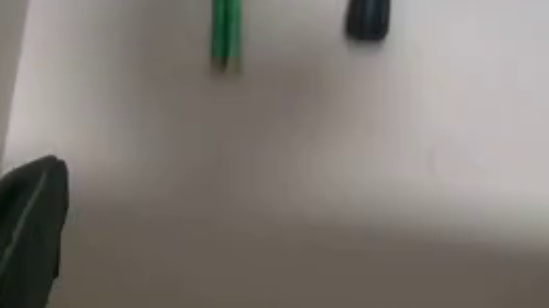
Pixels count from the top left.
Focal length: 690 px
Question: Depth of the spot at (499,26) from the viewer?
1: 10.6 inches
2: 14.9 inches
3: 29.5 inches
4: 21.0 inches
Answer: 2

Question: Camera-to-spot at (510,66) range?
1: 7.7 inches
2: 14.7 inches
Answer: 2

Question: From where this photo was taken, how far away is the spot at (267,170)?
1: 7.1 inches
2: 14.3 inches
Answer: 2

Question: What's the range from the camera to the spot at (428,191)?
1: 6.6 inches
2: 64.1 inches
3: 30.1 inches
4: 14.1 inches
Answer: 4

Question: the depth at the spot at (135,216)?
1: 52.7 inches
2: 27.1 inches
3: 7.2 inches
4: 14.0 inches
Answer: 4

